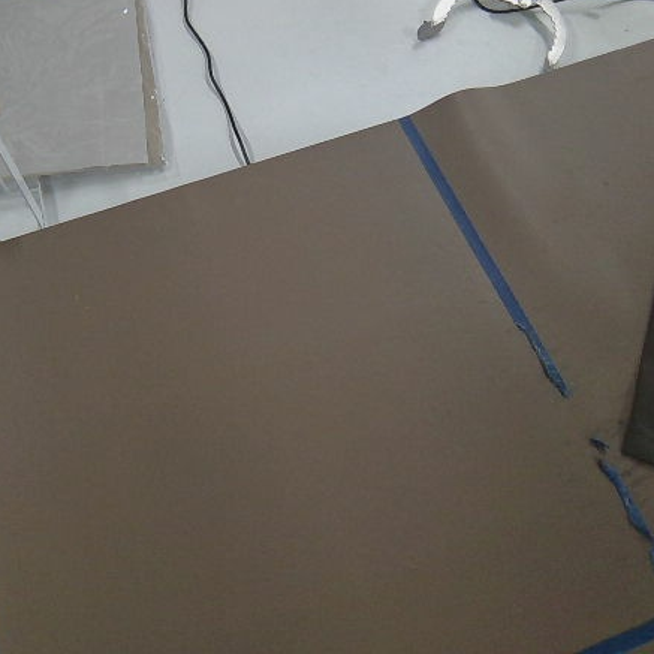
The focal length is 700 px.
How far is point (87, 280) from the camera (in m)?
0.523
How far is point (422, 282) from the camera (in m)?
0.516
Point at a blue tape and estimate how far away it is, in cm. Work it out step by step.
Pixel: (445, 189)
Opposite edges: (403, 119), (565, 395)
Apparent span = √((565 − 403)² + (395 − 119)²) = 320 px
Real span ≈ 25.2 cm
Distance from the camera = focal length × real span ÷ apparent span = 700 × 25.2 ÷ 320 = 55.1 cm
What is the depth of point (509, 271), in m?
0.518
